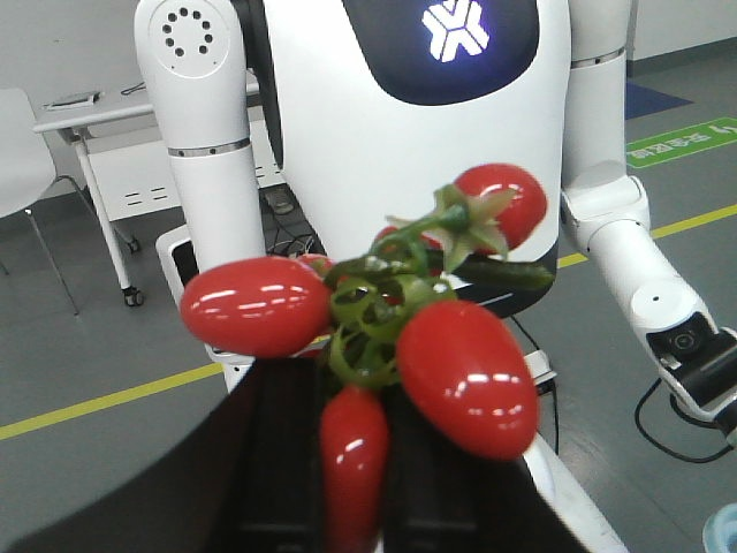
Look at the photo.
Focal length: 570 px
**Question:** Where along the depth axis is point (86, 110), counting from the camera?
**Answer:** It's 79.1in away.

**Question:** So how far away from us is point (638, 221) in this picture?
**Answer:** About 26.3in.

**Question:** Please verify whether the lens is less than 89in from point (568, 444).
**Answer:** yep

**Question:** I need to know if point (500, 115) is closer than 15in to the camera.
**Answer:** nope

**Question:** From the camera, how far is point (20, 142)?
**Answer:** Depth: 97.3in.

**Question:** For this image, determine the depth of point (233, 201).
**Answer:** About 22.5in.

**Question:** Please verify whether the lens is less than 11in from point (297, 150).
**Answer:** nope

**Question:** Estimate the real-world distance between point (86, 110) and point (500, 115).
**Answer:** ~74.0in

